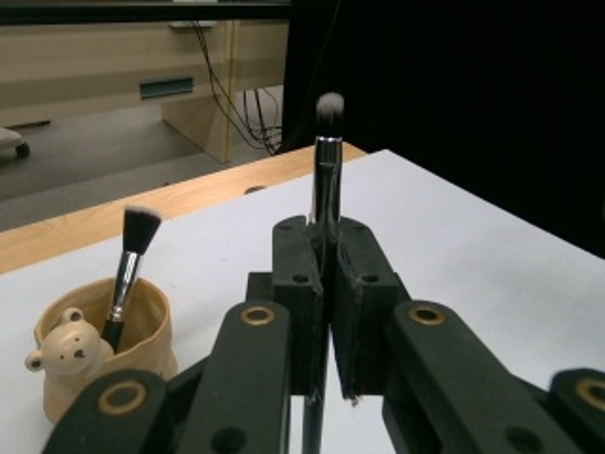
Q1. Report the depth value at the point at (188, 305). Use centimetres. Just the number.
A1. 36.2

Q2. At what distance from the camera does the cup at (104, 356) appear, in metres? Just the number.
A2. 0.221

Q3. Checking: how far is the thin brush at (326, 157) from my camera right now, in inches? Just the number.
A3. 3.7

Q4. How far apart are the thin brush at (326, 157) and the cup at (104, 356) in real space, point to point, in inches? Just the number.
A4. 7.6

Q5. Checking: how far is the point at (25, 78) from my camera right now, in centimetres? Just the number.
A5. 116.7

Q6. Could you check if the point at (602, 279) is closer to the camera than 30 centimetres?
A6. Nope

